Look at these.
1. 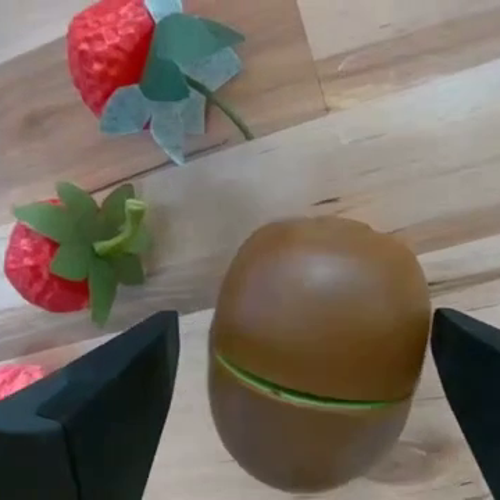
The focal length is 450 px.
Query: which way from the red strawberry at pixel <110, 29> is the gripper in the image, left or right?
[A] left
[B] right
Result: B
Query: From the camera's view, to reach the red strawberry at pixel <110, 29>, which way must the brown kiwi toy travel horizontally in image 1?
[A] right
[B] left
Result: B
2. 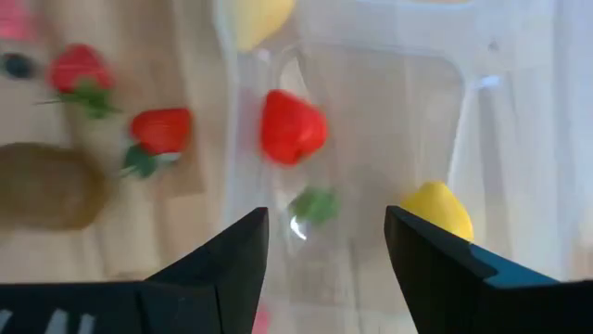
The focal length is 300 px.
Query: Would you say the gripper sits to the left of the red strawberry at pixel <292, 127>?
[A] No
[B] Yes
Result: A
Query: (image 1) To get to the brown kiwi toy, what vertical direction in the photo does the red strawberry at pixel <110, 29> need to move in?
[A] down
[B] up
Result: A
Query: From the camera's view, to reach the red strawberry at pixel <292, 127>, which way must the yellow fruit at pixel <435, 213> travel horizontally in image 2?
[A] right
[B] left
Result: B
